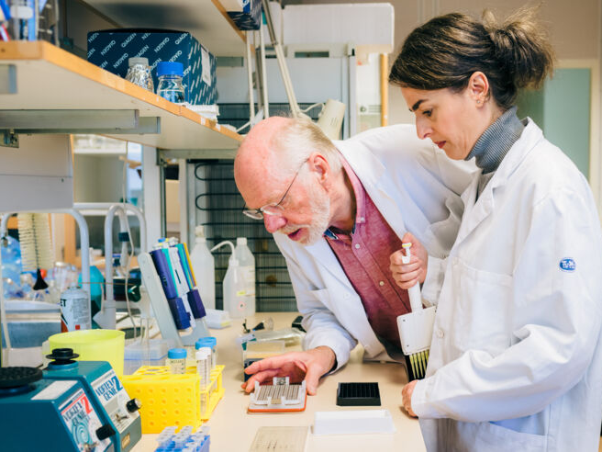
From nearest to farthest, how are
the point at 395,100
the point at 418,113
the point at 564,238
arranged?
the point at 564,238
the point at 418,113
the point at 395,100

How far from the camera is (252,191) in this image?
1.52 meters

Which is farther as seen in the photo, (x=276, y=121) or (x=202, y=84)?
(x=202, y=84)

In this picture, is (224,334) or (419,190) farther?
(224,334)

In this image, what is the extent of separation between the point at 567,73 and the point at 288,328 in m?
3.13

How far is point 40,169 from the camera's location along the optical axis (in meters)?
1.62

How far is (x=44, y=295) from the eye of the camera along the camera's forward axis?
2.66m

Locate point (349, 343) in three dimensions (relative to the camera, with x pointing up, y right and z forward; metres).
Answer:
(-0.33, 0.14, 1.67)

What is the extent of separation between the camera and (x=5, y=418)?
2.79 ft

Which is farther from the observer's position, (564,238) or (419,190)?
(419,190)

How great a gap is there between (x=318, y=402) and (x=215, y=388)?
0.24m

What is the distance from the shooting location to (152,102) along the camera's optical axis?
1.10 meters

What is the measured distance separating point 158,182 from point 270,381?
1.21 m

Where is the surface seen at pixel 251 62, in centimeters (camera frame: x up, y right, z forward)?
(68, -20, 244)

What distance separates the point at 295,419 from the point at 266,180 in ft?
1.93

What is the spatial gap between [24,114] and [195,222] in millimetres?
1350

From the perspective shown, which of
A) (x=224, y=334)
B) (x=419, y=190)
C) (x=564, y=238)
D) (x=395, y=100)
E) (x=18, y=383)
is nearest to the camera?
(x=18, y=383)

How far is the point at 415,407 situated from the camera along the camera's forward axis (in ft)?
4.09

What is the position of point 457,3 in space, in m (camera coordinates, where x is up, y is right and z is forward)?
(1.58, 1.11, 4.18)

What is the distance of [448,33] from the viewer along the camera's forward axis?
1.34 m

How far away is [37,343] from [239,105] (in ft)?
4.39

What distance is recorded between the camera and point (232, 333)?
208cm

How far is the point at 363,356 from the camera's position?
1.75 metres
